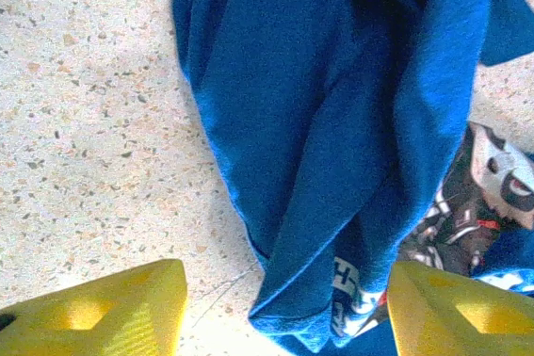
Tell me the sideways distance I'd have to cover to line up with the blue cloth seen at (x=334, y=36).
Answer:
1.7 cm right.
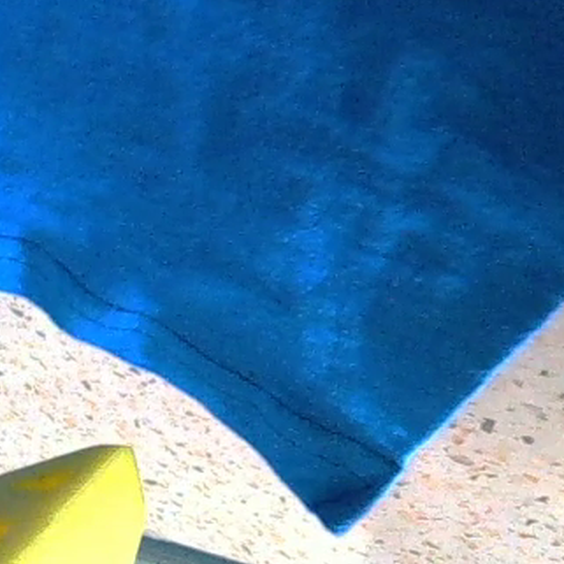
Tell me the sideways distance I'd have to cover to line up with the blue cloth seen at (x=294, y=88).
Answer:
1.1 cm left.
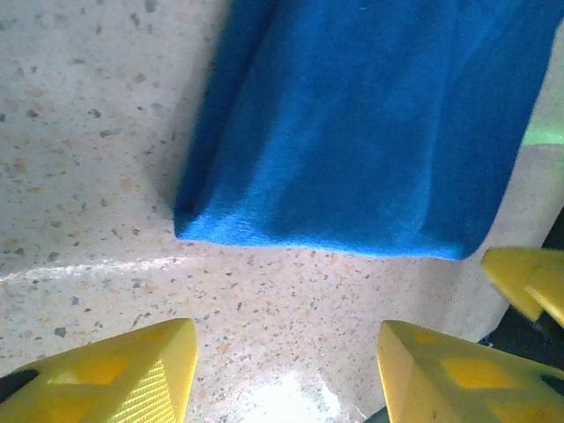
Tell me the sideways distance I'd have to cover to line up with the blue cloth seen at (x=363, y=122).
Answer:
2.8 cm right.
